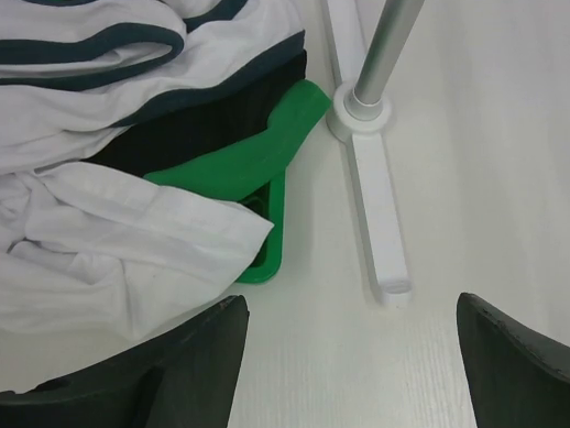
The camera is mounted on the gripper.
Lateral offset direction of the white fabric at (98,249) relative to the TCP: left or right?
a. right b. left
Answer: b
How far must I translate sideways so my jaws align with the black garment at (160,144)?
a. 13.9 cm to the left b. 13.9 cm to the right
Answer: a
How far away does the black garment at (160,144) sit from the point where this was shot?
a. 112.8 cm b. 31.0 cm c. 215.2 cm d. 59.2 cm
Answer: b
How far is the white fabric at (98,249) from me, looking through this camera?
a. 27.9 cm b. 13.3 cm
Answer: a
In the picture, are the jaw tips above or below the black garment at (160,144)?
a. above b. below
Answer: b
